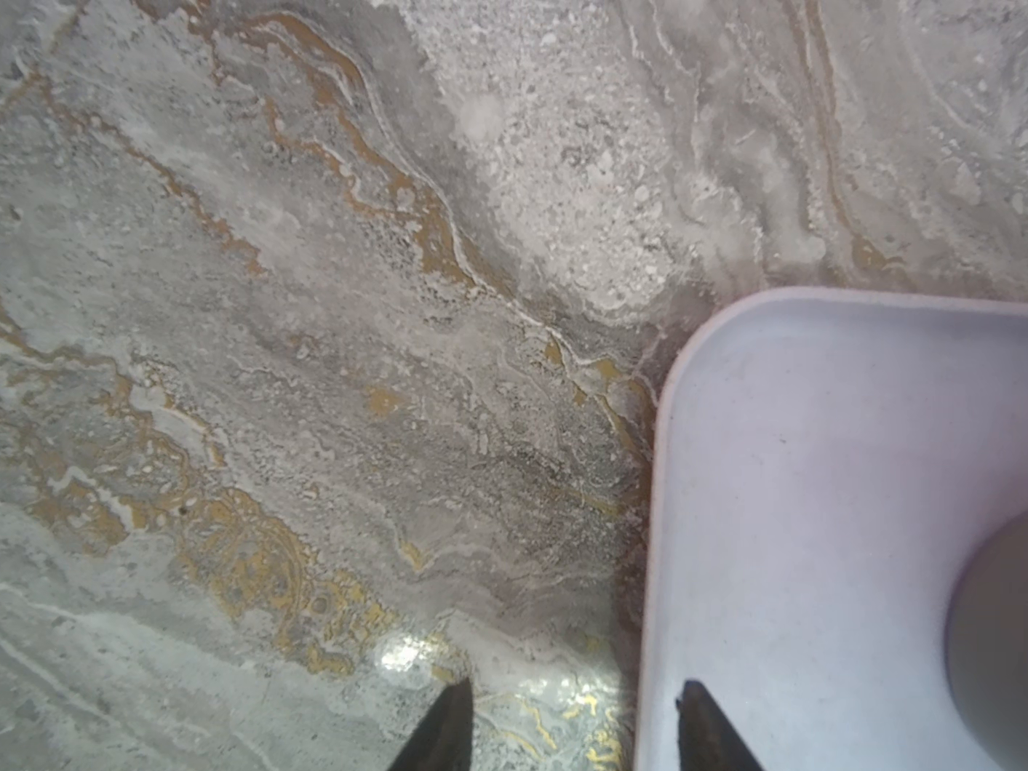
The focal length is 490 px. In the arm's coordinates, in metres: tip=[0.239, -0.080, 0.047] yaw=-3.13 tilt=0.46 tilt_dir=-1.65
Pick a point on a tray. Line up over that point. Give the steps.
Tray: at (869, 425)
Going straight down, the gripper lands at: (564, 626)
Error right in the image ≈ 0.083 m
Error up in the image ≈ 0.051 m
Image right, in the arm's axes = (cos(yaw), sin(yaw)) = (cos(-3.13), sin(-3.13)) = (-1.000, -0.012)
Image up, in the arm's axes = (-sin(yaw), cos(yaw)) = (0.012, -1.000)
Move = error right × image right + error up × image up = 0.083 × (-1.000, -0.012) + 0.051 × (0.012, -1.000) = (-0.082, -0.052) m
Goal = tip + move = (0.239, -0.080) + (-0.082, -0.052) = (0.157, -0.132) m
Distance to move = √((-0.082)² + (-0.052)²) = 0.097 m
Lined up before the move (within 0.02 m)? 0.097 ≥ 0.02, so no
